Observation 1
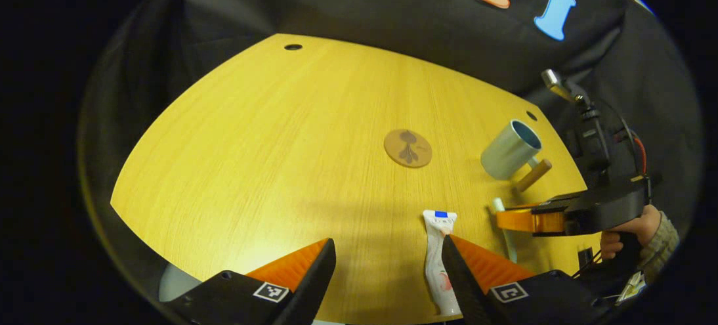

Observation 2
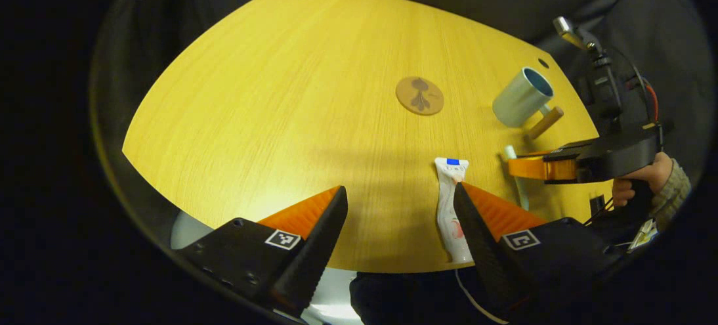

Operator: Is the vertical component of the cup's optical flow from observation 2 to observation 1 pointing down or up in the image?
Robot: Down
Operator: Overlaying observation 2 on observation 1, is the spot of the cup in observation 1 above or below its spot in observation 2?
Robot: Below
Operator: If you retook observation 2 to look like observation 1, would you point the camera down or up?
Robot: Up
